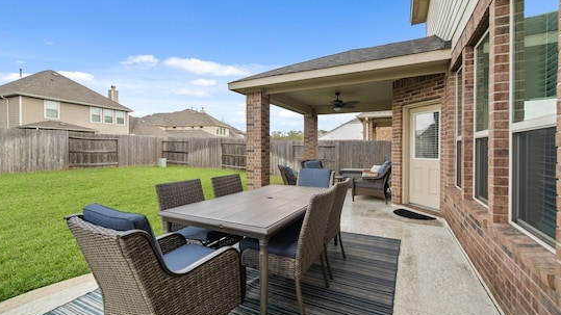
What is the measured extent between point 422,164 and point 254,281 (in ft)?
14.6

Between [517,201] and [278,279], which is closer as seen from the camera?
[517,201]

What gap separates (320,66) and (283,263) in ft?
14.0

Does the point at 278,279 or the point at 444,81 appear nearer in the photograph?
the point at 278,279

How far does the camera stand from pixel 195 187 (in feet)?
11.1

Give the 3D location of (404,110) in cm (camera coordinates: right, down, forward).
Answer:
(281, -107, 582)

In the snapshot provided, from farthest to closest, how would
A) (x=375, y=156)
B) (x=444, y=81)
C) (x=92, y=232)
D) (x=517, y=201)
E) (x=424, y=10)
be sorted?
(x=375, y=156)
(x=424, y=10)
(x=444, y=81)
(x=517, y=201)
(x=92, y=232)

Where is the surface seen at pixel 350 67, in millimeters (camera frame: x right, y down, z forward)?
(1352, -1753, 4964)

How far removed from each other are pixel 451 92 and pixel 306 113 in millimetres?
5944

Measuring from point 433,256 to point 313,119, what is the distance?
7.38m

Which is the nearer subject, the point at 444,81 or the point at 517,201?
the point at 517,201

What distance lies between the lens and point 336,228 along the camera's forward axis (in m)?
3.21

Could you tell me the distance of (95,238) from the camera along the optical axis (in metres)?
1.43

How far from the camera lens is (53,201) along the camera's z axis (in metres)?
6.31

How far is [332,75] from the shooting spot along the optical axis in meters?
5.18

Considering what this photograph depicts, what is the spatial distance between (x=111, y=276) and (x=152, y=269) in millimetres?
297

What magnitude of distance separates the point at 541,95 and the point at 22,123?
2053cm

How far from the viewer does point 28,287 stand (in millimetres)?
2718

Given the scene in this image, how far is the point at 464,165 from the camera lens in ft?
11.0

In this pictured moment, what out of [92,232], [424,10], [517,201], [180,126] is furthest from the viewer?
[180,126]

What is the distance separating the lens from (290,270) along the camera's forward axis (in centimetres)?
222

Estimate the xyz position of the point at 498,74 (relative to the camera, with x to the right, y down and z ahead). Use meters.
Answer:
(1.94, -0.74, 2.27)

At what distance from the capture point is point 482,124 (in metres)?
3.06
